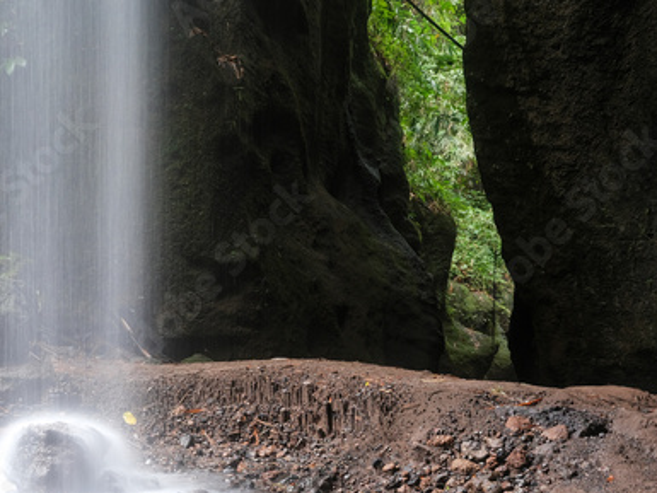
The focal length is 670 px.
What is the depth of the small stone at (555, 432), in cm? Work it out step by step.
Endpoints: (541, 435), (568, 428)
Real span ≈ 15.8 cm
Span in pixels = sqrt((568 - 541)^2 + (435 - 428)^2) = 28 px
Depth = focal length * real span / span in pixels = 670 * 15.8 / 28 = 378.1 cm
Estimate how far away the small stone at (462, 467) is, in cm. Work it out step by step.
Endpoints: (449, 463), (478, 468)
Real span ≈ 16.5 cm
Span in pixels = sqrt((478 - 449)^2 + (468 - 463)^2) = 29 px
Depth = focal length * real span / span in pixels = 670 * 16.5 / 29 = 381.2 cm
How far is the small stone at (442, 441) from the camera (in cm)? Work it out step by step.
Endpoints: (428, 440), (453, 444)
Real span ≈ 15.2 cm
Span in pixels = sqrt((453 - 428)^2 + (444 - 440)^2) = 25 px
Depth = focal length * real span / span in pixels = 670 * 15.2 / 25 = 407.4 cm
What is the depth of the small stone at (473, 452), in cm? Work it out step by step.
Endpoints: (461, 451), (489, 451)
Real span ≈ 16.6 cm
Span in pixels = 489 - 461 = 28 px
Depth = focal length * real span / span in pixels = 670 * 16.6 / 28 = 397.2 cm
